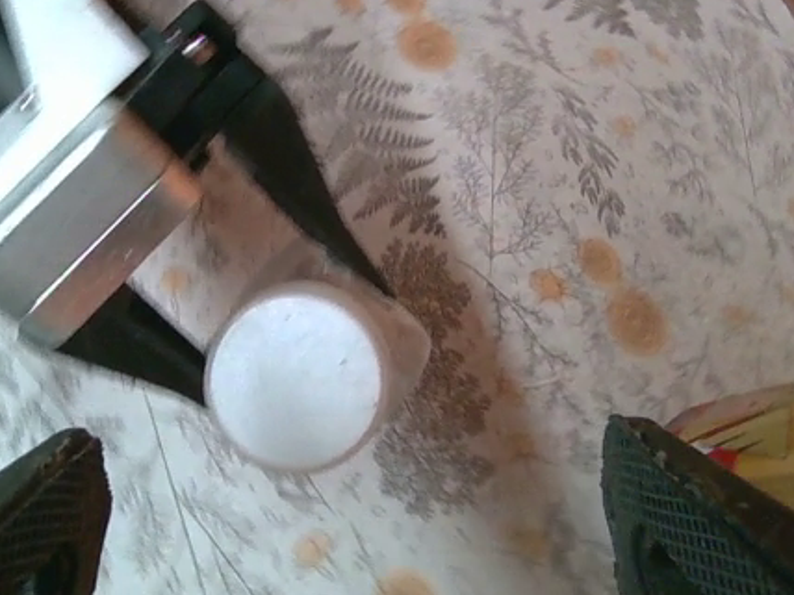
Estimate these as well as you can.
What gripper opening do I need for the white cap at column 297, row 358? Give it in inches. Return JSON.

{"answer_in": 1.5}

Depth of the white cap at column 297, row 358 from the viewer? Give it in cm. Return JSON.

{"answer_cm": 14.7}

